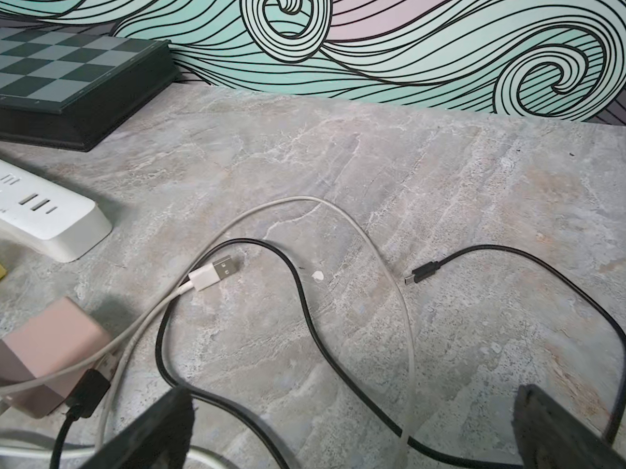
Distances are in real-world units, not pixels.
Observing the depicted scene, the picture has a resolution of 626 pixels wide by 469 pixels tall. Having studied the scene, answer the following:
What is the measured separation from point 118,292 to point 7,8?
1.625 feet

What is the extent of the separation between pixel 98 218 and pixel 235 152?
128mm

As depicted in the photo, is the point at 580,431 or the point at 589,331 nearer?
the point at 580,431

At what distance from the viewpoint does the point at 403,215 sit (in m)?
0.265

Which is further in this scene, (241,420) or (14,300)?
(14,300)

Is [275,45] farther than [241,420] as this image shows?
Yes

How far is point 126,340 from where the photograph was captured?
0.711 feet

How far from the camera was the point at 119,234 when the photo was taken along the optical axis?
274mm

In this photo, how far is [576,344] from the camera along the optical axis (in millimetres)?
189

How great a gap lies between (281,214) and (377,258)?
0.089m

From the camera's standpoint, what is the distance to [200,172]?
317 mm

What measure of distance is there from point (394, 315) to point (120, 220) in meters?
0.231

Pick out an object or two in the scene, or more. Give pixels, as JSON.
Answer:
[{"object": "black cable", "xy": [310, 328]}]

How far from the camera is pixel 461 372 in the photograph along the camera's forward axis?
0.185 metres

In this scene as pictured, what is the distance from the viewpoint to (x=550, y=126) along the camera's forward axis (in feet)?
1.099

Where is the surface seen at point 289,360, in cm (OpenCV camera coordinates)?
(-1.3, 6.9, 19.9)

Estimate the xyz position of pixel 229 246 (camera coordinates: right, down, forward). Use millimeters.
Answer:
(-62, 8, 257)

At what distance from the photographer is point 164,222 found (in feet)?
0.914
